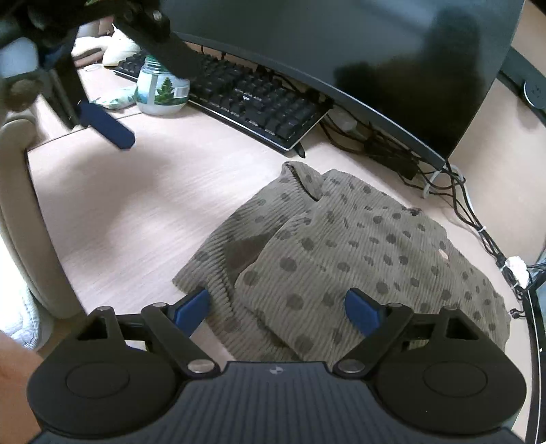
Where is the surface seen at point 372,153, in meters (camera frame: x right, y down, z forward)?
(0.169, -0.147, 0.419)

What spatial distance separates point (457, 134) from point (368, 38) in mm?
155

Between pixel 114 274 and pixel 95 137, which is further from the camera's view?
pixel 95 137

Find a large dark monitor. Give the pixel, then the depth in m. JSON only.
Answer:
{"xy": [341, 51], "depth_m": 0.247}

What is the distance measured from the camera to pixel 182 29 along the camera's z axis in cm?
32.9

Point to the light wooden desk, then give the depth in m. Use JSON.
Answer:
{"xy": [137, 191], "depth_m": 0.208}

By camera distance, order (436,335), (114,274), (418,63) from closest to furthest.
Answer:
(436,335)
(114,274)
(418,63)

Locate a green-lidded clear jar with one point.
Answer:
[160,92]

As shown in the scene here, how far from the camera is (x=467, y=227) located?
1.329 ft

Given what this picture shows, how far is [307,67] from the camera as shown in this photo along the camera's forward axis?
27.9 centimetres

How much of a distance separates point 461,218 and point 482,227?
2.37 inches

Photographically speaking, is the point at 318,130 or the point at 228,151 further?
the point at 318,130

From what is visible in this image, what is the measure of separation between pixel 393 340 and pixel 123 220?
207 millimetres

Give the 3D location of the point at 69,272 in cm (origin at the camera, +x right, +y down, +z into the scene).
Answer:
(-15.2, 2.7, 13.7)

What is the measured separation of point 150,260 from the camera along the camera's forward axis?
171 millimetres

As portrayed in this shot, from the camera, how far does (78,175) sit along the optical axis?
7.65 inches

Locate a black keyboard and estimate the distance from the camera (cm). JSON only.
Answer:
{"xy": [256, 102], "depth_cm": 32.8}

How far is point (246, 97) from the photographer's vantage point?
1.089 feet

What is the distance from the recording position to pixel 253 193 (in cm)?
25.7

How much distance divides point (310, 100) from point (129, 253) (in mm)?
336

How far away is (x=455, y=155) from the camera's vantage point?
37.5 centimetres
